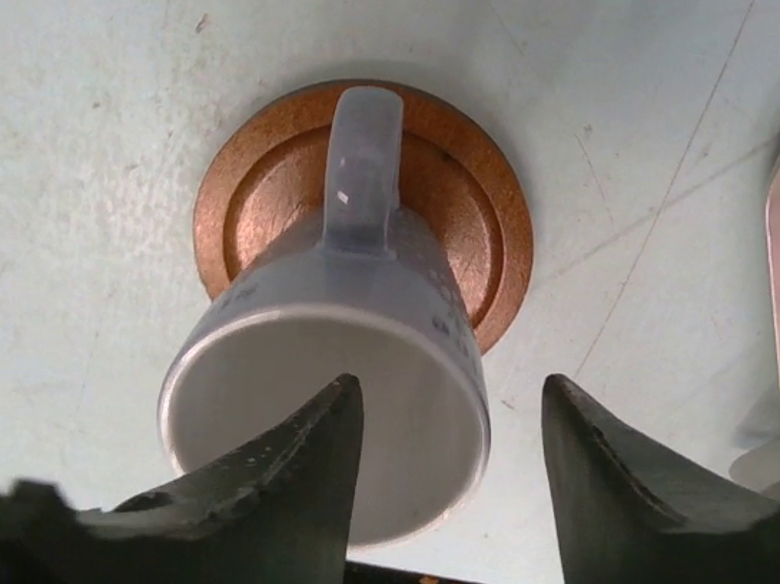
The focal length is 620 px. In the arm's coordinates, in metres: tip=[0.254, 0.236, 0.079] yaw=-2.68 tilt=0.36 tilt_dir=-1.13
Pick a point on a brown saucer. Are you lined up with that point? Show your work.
Brown saucer: pixel (471, 213)
Spot straight below the gripper: (450, 268)
Offset right in the picture ~ 0.006 m
Offset up in the picture ~ 0.019 m
Picture right, in the arm's axes = (cos(yaw), sin(yaw)) = (cos(-2.68), sin(-2.68)) = (-0.895, -0.445)
Picture up, in the arm's axes = (-sin(yaw), cos(yaw)) = (0.445, -0.895)
Move = offset right * picture right + offset up * picture up = 0.006 * (-0.895, -0.445) + 0.019 * (0.445, -0.895) = (0.003, -0.020) m
New position = tip + move = (0.254, 0.236) + (0.003, -0.020) = (0.257, 0.216) m
Distance to move = sqrt(0.003**2 + (-0.020)**2) = 0.02022 m
Lined up (within 0.02 m)? 0.02022 >= 0.02, so no
